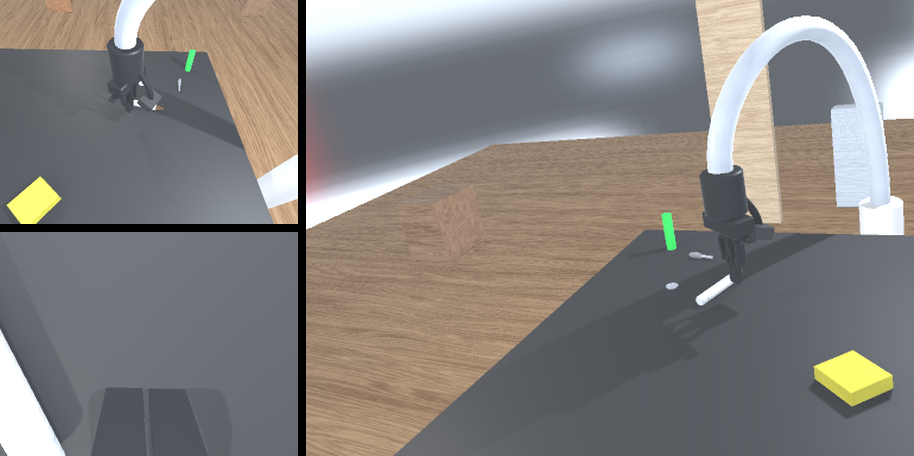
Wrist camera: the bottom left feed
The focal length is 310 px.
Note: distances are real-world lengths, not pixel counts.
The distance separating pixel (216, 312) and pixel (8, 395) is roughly 3 inches.
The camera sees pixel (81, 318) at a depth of 4 inches.
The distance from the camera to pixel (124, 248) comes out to 4 inches.
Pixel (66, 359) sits 5 inches from the camera.
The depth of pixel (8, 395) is 4 inches.
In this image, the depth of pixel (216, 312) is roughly 5 inches.
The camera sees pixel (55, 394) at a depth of 5 inches.
